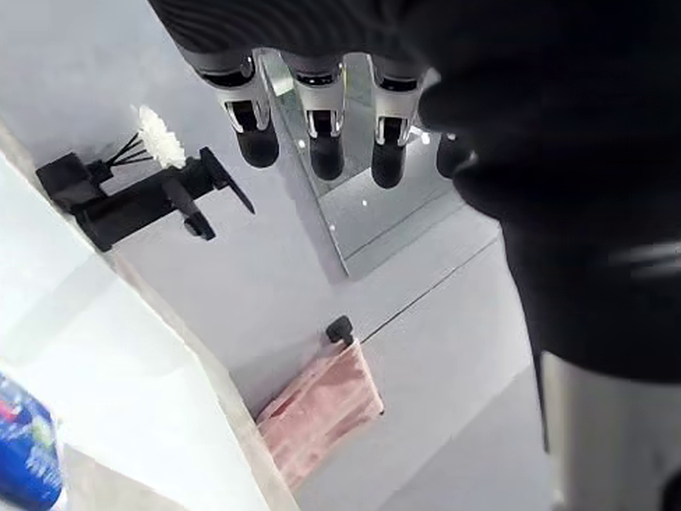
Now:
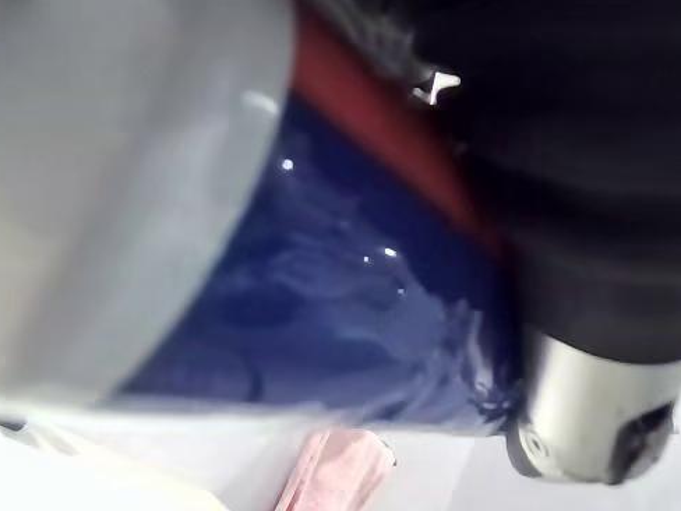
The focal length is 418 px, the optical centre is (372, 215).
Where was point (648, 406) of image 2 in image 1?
on the gripper
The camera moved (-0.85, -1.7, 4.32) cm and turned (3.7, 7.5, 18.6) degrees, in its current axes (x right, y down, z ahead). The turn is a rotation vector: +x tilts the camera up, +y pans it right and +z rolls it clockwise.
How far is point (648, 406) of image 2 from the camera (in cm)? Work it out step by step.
Match in image 1: it moves with the camera, so can't triangulate
Depth by eye: about 8.3 cm
